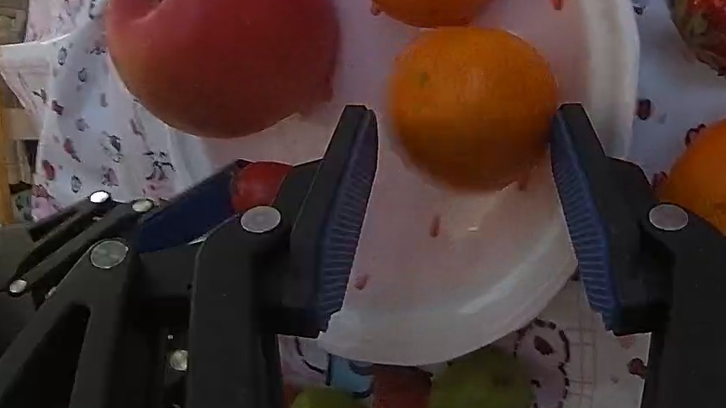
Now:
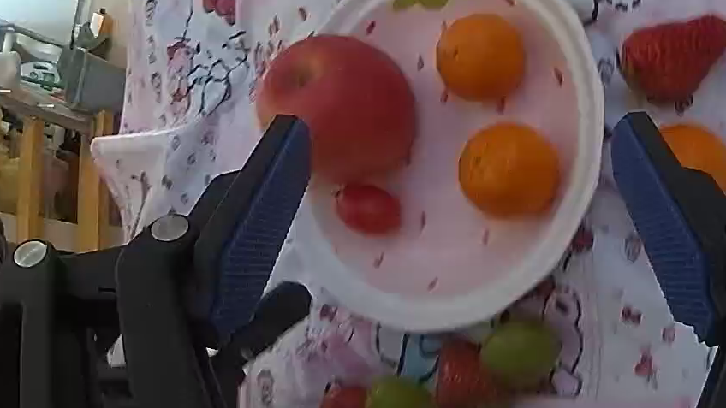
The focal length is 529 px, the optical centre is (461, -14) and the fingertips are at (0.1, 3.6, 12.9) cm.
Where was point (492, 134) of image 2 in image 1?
[440, 75]
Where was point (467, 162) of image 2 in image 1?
[403, 114]
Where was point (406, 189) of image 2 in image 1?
[322, 141]
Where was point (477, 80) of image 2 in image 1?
out of view
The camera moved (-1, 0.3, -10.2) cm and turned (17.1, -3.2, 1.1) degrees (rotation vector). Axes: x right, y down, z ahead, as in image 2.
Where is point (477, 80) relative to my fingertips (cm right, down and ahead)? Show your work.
Match in image 1: out of view, so can't triangulate
Depth by eye: about 24.2 cm
Right of the camera = (x - centre x) * depth / focal length = (477 - 461) * 24.2 / 529 = 0.7 cm
Down from the camera = (y - centre y) * depth / focal length = (80 - (-14)) * 24.2 / 529 = 4.3 cm
Offset = (right, down, depth) - fingertips = (0.7, 4.3, 24.2) - (0.1, 3.6, 12.9) = (0.6, 0.7, 11.3) cm
Would the fingertips close on that exact spot? no
